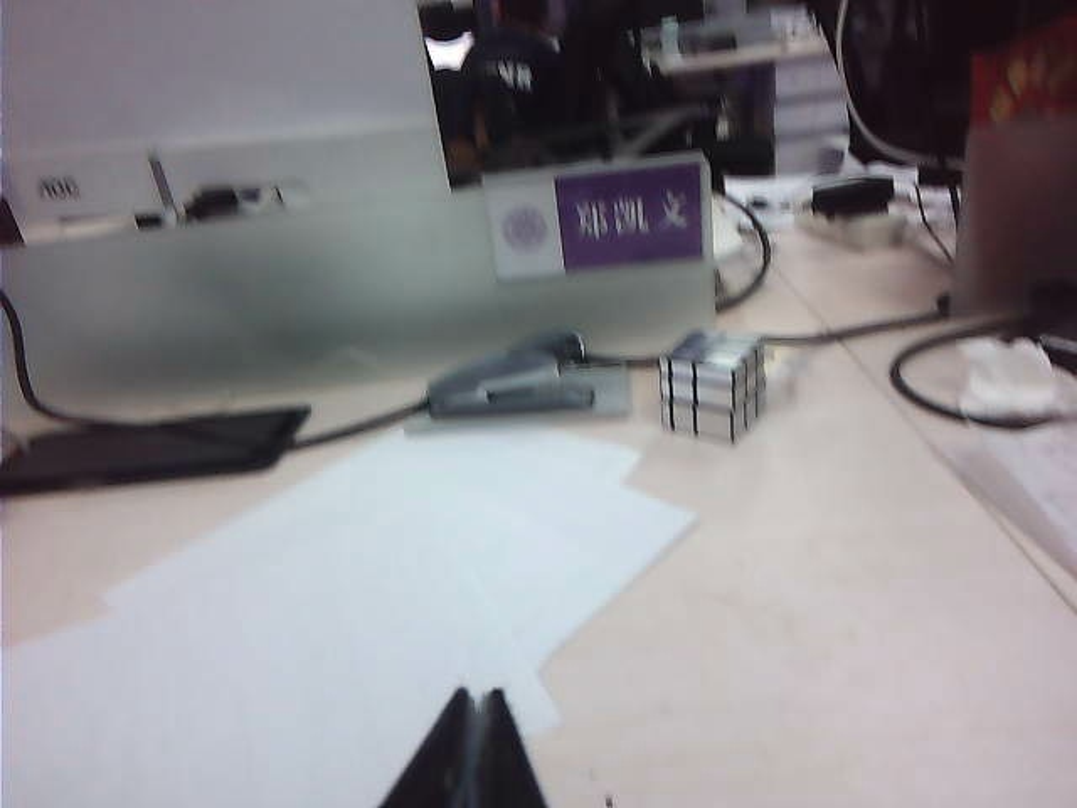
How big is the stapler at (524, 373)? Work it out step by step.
True span ≈ 15.7 cm
Edge pixels: (444, 376), (624, 371)
Span in pixels = √((624 - 444)² + (376 - 371)²) = 180 px
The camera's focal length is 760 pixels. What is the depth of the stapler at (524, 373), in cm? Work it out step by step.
Distance from the camera = focal length × true span / span in pixels = 760 × 15.7 / 180 = 66.3 cm
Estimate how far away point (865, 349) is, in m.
0.652
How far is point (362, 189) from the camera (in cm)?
78.5
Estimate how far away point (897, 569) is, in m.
0.407
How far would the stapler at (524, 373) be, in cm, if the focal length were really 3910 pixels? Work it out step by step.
Distance from the camera = focal length × true span / span in pixels = 3910 × 15.7 / 180 = 341.0 cm
